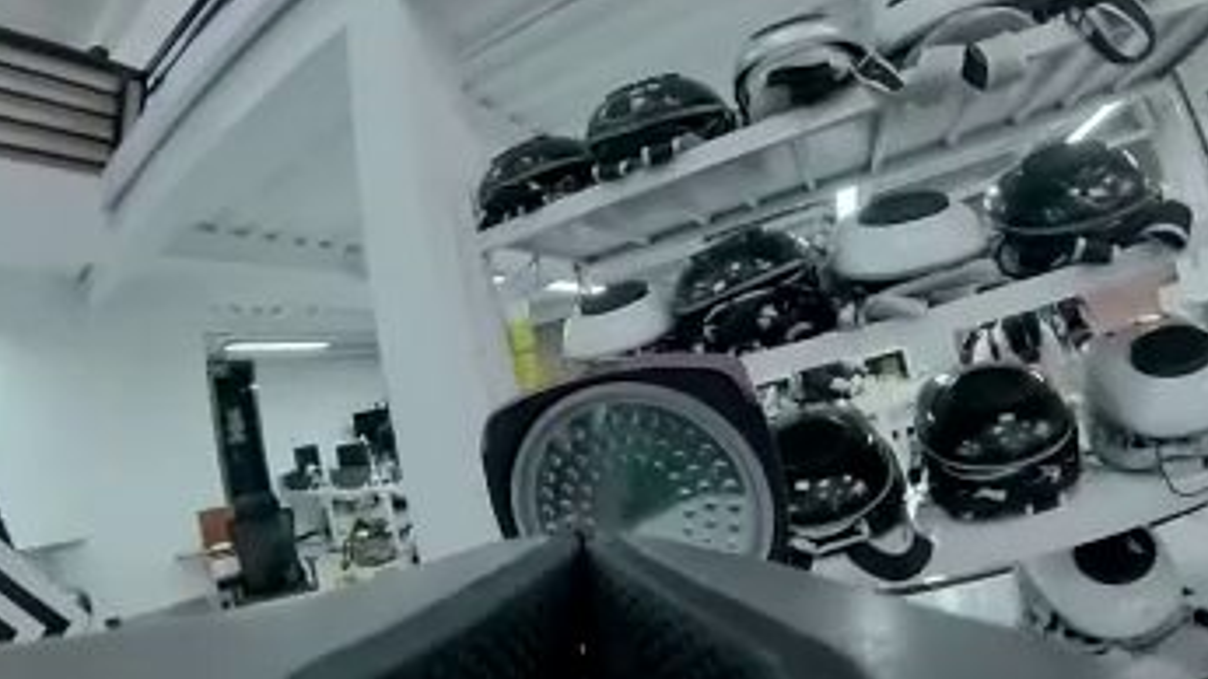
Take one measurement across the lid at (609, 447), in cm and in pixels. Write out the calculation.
Actual size ≈ 25.9 cm
Edges: (485, 437), (778, 462)
Apparent size = sqrt((778 - 485)^2 + (462 - 437)^2) = 294 px
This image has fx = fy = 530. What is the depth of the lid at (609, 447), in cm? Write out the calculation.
Depth = focal length * actual size / apparent size = 530 * 25.9 / 294 = 46.7 cm
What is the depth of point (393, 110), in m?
1.317
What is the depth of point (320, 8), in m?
1.535
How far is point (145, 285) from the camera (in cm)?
365.2
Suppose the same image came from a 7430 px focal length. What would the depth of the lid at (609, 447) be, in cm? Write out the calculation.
Depth = focal length * actual size / apparent size = 7430 * 25.9 / 294 = 654.5 cm
